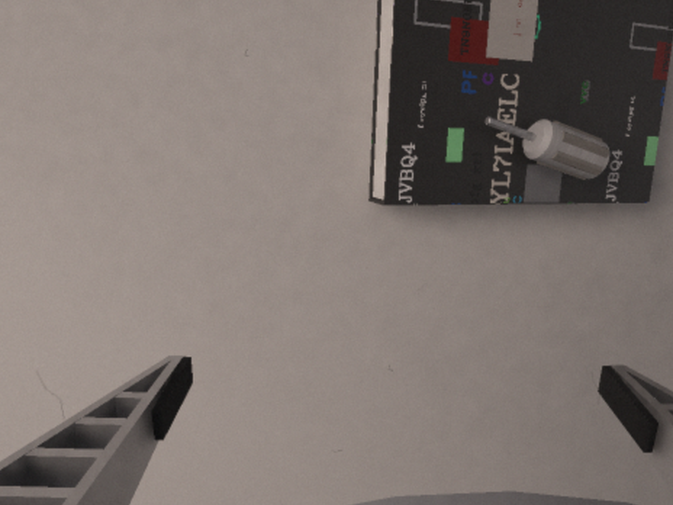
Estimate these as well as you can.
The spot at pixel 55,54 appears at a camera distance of 255 millimeters.
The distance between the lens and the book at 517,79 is 312 millimeters.
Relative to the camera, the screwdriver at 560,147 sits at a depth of 303 millimeters.
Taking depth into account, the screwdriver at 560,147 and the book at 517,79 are 45 millimeters apart.
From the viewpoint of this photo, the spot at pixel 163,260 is 288 millimeters away.
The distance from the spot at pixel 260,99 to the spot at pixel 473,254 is 158 millimeters.
